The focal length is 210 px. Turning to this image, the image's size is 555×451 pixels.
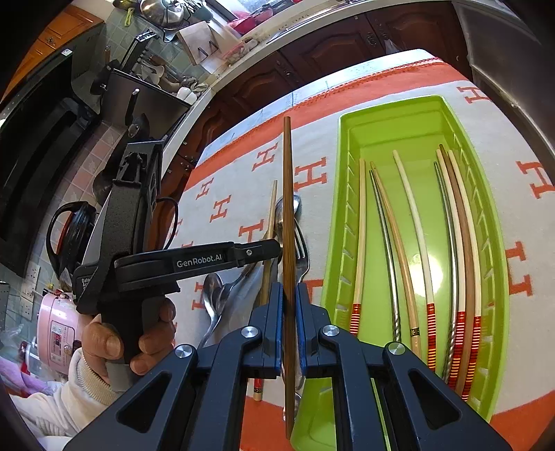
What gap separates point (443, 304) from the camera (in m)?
0.117

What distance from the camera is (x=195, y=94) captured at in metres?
0.812

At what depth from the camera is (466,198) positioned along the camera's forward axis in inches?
5.00

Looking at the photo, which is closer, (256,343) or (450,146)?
(256,343)

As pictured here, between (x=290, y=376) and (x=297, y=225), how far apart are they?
15.8 centimetres

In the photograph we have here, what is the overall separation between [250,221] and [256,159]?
133 millimetres

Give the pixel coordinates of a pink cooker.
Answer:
(59, 330)

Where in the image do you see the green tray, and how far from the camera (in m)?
(330, 278), 0.137 m

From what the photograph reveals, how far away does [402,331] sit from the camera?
0.418 ft

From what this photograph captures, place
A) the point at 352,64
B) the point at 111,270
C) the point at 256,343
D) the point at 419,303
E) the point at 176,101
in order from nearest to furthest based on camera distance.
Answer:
the point at 256,343, the point at 111,270, the point at 419,303, the point at 352,64, the point at 176,101

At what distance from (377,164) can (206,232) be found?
28.6cm

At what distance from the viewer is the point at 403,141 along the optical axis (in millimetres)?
192

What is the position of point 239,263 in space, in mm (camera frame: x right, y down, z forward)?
(-34, 18, 148)

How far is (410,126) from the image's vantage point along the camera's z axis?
0.177 meters

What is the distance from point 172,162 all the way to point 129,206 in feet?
1.960

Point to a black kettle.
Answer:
(69, 229)

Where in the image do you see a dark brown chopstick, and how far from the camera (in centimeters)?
(287, 191), 14.5 centimeters

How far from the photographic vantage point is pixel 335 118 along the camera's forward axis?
0.279 meters

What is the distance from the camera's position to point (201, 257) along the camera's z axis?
0.396 ft

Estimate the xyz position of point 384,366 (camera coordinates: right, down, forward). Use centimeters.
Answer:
(3.5, 4.7, 6.1)

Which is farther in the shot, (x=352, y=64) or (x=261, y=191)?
(x=352, y=64)
